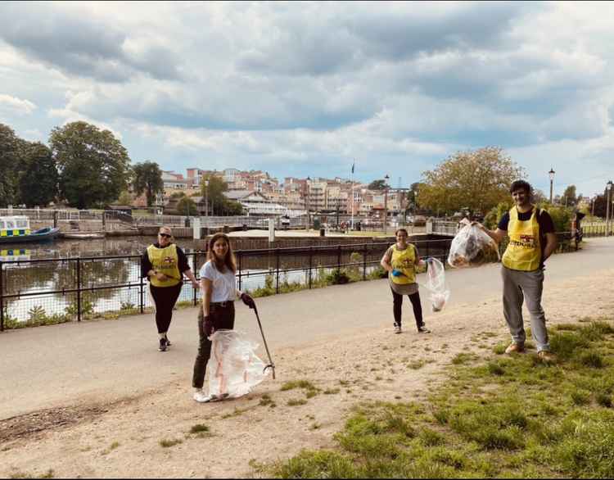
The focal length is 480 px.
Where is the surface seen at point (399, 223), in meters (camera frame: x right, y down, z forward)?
(14.91, -2.69, 77.25)

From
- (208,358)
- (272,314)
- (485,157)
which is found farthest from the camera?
(485,157)

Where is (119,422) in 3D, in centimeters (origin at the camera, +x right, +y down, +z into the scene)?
(-170, 166, 438)

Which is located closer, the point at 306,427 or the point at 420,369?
the point at 306,427

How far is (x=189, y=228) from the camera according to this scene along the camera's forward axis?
229 feet

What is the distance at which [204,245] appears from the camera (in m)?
54.0

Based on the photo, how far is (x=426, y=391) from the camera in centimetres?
489

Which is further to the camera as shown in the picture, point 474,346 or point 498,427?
point 474,346

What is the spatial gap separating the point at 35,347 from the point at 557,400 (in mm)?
7177

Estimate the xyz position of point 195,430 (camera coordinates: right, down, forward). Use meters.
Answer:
(-0.92, 1.57, 3.97)

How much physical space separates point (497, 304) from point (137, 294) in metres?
8.14

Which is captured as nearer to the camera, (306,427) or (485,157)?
(306,427)

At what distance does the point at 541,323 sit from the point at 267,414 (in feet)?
11.6

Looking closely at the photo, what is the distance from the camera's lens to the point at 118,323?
30.2ft

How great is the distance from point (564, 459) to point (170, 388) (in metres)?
3.98

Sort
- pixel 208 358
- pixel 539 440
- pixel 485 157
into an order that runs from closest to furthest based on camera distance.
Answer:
pixel 539 440, pixel 208 358, pixel 485 157

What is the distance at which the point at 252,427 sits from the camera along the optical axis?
408 centimetres

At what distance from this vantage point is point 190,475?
299cm

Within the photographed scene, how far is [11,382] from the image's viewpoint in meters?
5.86

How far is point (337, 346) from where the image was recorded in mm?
7199

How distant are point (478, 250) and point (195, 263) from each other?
742 centimetres

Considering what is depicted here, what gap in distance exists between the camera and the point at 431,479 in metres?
2.98

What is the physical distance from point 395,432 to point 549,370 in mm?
2464
